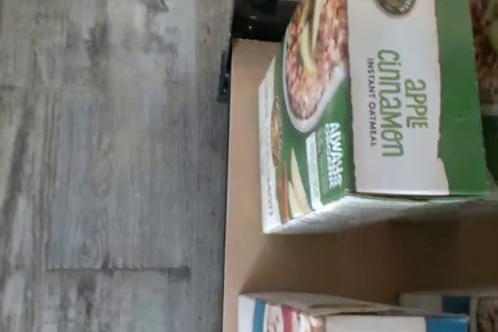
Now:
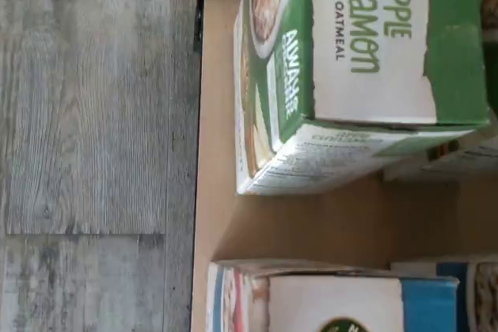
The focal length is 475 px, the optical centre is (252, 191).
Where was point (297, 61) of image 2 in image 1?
[340, 147]
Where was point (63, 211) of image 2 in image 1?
[99, 248]
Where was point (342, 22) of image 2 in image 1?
[374, 118]
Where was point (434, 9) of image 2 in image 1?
[444, 106]
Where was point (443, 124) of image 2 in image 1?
[453, 195]
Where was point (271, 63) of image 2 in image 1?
[312, 139]
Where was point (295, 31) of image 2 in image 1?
[338, 124]
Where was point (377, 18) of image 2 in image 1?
[401, 114]
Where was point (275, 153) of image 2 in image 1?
[314, 210]
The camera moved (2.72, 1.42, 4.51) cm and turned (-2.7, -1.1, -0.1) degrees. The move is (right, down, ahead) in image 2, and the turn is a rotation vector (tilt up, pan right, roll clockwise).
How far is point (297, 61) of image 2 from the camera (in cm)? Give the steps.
Match in image 1: (340, 147)
Lens distortion: small
Without the rotation = (340, 147) rotated by (2.7, 1.1, 0.1) degrees = (350, 124)
Shift in y = 124 - 61 = 63 px
Pixels from centre = 124 - 191 = -67 px
Depth = (focal length * move down - pixels from centre * move ahead) / shift = (475 * 1.42 - (-67) * 4.51) / 63 = (674.5 - (-302.17)) / 63 = 976.67 / 63 = 15.5 cm
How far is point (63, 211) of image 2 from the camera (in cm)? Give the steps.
Match in image 1: (99, 248)
Lens distortion: small
Without the rotation = (99, 248) rotated by (2.7, 1.1, 0.1) degrees = (110, 225)
Shift in x = 110 - 63 = 47 px
Pixels from centre = 110 - 252 = -142 px
Depth = (focal length * move right - pixels from centre * move ahead) / shift = (475 * 2.72 - (-142) * 4.51) / 47 = (1292 - (-640.42)) / 47 = 1932.42 / 47 = 41.1 cm
